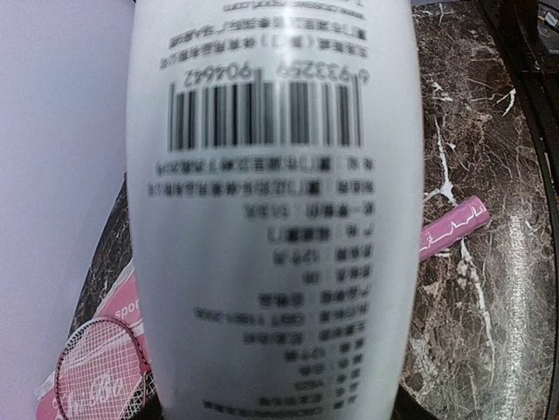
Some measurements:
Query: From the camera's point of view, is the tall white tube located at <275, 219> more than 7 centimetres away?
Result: No.
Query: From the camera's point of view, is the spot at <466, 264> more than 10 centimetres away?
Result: Yes.
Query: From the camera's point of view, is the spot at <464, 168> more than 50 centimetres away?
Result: No.
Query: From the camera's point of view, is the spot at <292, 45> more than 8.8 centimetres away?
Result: No.
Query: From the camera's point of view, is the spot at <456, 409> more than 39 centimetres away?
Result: No.
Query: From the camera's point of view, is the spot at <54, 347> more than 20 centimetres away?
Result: Yes.
